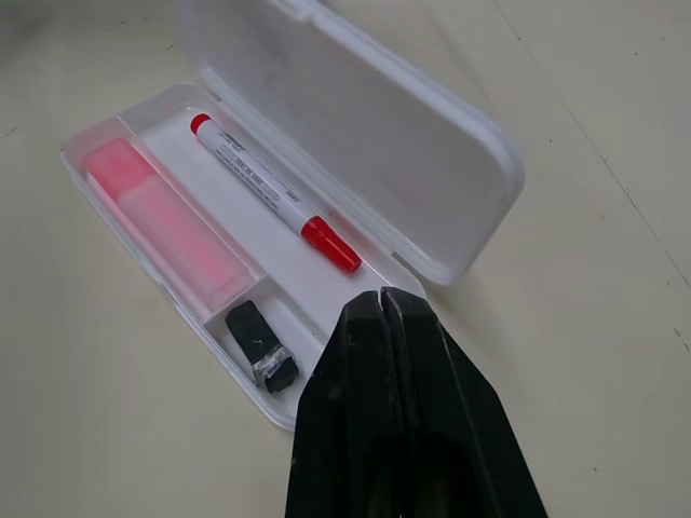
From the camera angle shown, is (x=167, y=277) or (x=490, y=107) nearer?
(x=167, y=277)

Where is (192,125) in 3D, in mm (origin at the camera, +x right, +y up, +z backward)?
(-83, 75, -237)

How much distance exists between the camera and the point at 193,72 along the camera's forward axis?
26.3 centimetres

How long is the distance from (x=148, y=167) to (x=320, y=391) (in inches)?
7.76

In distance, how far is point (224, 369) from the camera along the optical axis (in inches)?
7.18

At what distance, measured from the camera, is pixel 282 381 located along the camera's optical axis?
175 mm

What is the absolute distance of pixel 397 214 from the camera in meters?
0.21

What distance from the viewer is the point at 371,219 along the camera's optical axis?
0.21 m

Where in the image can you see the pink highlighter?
[168, 228]

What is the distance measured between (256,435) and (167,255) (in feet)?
0.31

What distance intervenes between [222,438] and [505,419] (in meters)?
0.14

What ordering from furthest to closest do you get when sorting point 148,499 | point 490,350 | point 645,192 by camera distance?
1. point 645,192
2. point 490,350
3. point 148,499

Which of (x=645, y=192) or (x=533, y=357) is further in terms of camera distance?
(x=645, y=192)

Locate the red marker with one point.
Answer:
[270,192]

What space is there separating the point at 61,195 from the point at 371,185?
159mm

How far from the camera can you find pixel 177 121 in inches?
9.47

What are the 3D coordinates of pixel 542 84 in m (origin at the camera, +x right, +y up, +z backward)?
(0.138, 0.119, -0.288)

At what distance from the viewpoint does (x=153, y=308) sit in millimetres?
192

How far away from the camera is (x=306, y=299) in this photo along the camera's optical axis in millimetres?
198
